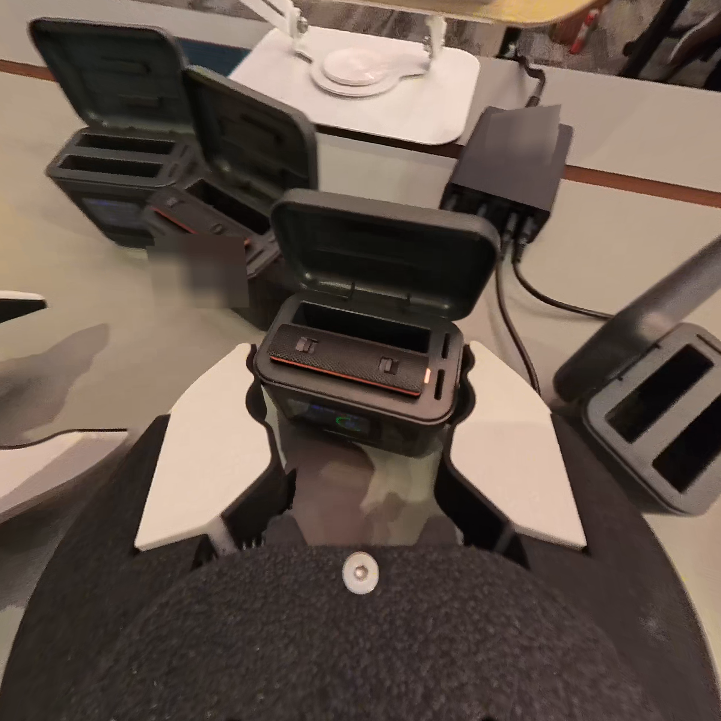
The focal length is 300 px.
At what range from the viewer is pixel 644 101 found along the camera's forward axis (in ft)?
0.94

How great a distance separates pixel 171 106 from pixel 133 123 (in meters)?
0.03

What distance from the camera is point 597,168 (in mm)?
246

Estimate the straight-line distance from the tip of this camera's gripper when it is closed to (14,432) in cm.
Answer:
18.3

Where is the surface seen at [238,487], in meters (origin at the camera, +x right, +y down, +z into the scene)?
(-0.027, 0.028, 0.067)

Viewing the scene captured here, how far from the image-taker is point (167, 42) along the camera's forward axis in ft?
0.48

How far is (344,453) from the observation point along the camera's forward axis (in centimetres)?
15.3

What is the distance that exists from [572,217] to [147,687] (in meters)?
0.30

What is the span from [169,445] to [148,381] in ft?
0.37

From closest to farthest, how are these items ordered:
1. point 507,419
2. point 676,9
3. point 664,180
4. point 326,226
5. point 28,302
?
1. point 507,419
2. point 326,226
3. point 28,302
4. point 664,180
5. point 676,9

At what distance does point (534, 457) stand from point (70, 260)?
0.925ft

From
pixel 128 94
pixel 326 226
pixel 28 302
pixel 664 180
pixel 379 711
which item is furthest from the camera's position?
pixel 664 180

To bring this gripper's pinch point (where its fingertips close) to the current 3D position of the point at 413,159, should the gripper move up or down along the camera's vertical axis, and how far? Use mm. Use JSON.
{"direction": "up", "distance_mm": 157}

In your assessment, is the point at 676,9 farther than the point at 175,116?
Yes

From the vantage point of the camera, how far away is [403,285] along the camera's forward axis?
12.3 centimetres

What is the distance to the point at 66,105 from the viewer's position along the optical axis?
27.1 centimetres

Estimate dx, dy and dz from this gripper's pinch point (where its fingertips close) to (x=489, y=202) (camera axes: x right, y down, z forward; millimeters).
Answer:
(85, -95, 54)

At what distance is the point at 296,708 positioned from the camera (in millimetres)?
37

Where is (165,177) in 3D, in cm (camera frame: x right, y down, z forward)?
(-10.4, -9.8, 16.2)

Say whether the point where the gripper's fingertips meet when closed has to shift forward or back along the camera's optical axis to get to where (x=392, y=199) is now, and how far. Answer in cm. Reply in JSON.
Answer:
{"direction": "forward", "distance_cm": 8.4}

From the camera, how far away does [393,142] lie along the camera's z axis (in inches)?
10.20

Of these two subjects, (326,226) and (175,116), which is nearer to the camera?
(326,226)

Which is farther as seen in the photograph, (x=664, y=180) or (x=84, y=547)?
(x=664, y=180)

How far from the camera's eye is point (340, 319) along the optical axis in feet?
0.41

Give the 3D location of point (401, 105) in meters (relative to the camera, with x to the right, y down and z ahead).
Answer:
(0.037, -0.230, 0.273)

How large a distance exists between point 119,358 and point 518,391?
203mm

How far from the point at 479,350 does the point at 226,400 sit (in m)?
0.09
